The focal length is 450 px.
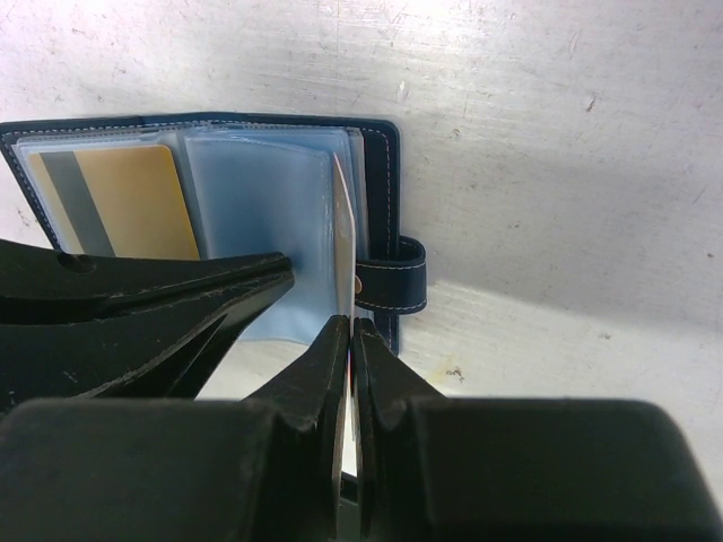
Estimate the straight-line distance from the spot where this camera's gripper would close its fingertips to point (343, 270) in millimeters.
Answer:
22

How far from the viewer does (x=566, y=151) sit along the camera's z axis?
13.0cm

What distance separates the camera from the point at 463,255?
160 mm

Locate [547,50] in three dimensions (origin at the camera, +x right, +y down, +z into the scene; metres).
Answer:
(0.051, -0.059, 0.119)

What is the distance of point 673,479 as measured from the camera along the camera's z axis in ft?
0.099

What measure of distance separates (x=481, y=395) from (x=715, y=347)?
0.085m

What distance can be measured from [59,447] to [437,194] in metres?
0.135

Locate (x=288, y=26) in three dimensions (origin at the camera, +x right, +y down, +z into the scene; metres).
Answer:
(-0.022, -0.077, 0.140)

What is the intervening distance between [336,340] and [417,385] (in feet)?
0.116

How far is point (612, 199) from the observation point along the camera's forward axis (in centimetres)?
13.2

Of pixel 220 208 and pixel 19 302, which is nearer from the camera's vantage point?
pixel 19 302

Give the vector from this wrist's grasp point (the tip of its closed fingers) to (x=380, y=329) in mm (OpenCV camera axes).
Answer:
(12, 6, 35)

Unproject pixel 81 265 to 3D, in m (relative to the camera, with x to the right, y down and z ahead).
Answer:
(-0.074, -0.001, 0.117)

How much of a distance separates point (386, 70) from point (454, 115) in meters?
0.025

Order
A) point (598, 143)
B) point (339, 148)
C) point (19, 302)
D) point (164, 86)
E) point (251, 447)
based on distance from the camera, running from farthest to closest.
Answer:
point (164, 86) > point (339, 148) > point (598, 143) > point (19, 302) > point (251, 447)

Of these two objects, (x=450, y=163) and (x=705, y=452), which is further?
(x=705, y=452)

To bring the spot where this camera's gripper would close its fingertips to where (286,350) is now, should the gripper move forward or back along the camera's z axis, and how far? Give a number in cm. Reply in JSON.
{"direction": "forward", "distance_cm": 7.3}

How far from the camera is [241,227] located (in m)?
0.177

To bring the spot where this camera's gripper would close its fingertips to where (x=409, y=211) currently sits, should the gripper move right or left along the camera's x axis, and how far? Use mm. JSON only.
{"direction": "right", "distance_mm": 21}

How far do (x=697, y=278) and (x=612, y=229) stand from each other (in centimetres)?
2.9

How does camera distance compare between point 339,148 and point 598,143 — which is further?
point 339,148

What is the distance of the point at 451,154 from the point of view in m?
0.143

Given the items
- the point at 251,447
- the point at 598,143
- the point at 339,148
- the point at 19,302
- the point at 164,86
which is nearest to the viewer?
the point at 251,447

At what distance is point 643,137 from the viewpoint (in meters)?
0.121

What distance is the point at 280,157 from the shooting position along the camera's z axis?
0.156 m

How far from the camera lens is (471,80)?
12.9 centimetres

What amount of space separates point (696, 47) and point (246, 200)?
14.2 centimetres
